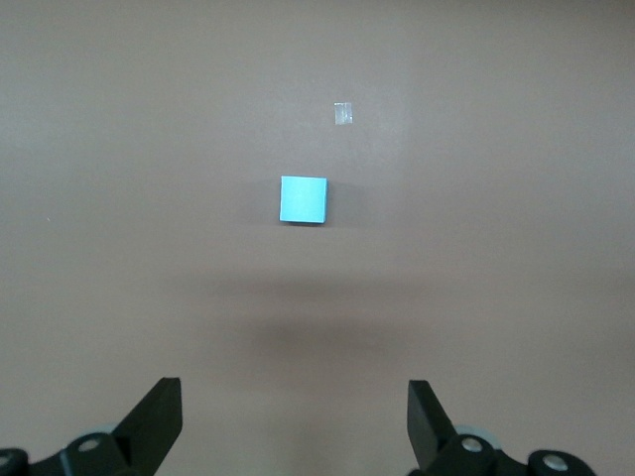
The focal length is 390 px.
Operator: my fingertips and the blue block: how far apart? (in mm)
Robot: 368 mm
